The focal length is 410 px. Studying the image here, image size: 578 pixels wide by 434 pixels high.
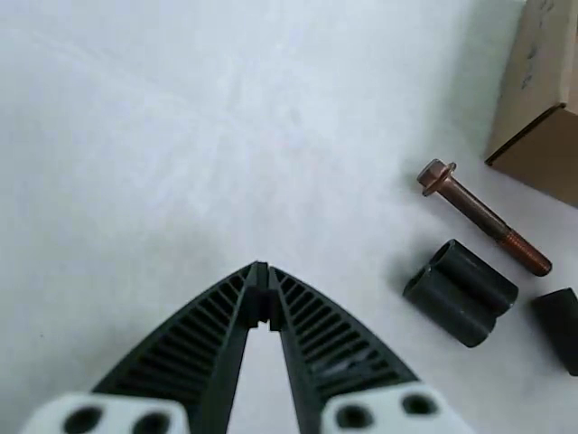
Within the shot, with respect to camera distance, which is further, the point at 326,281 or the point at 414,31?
the point at 414,31

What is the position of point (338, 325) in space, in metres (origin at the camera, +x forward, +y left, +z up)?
(0.100, -0.012, -0.026)

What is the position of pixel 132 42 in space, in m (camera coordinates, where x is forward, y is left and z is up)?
(0.208, 0.080, 0.088)

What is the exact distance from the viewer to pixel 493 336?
0.177 meters

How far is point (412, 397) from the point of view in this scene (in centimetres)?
7.6

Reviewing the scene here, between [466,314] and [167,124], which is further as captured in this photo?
[167,124]

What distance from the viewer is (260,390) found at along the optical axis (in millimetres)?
153

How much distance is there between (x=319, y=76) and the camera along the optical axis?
0.218 metres

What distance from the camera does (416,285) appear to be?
0.165 meters

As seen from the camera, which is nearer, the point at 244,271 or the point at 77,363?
the point at 244,271

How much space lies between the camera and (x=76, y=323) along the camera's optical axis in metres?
0.153

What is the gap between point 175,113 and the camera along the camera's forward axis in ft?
0.645

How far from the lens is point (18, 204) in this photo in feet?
0.550

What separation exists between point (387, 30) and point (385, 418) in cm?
22.5

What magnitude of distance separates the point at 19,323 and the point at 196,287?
6.4 cm

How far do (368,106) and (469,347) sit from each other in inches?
4.95

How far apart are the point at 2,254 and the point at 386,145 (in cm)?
17.6

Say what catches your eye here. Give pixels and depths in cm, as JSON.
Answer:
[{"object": "cardboard box", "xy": [542, 99], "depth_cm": 18.1}]
